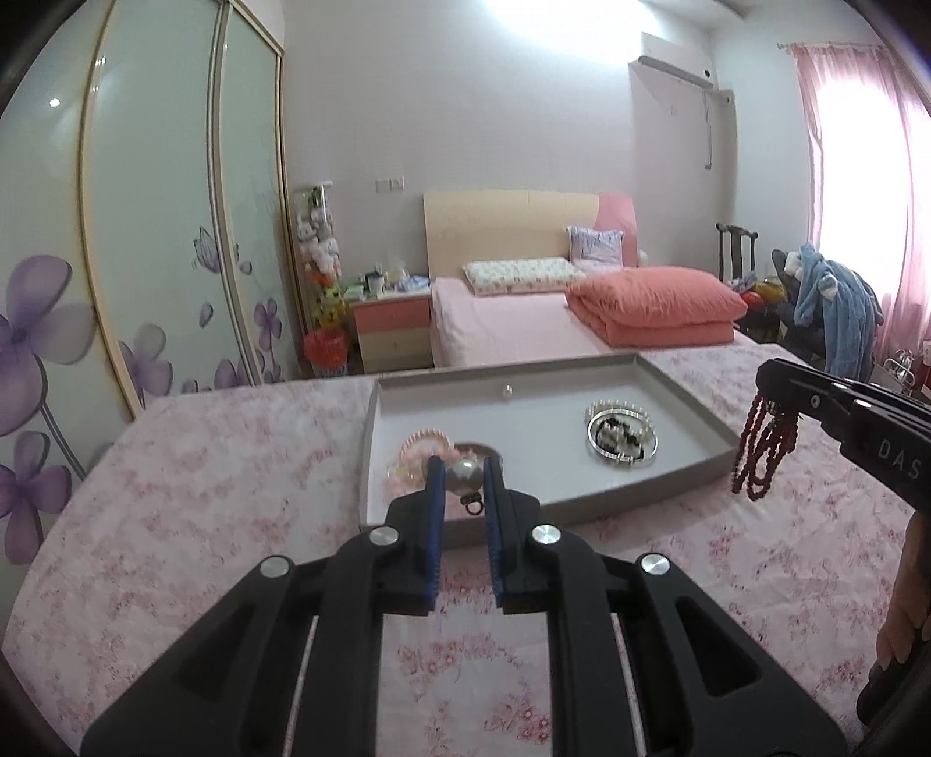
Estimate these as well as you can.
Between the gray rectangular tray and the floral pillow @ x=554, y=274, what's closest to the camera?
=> gray rectangular tray
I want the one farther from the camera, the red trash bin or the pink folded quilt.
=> red trash bin
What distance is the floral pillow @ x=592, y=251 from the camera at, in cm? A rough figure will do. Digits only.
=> 208
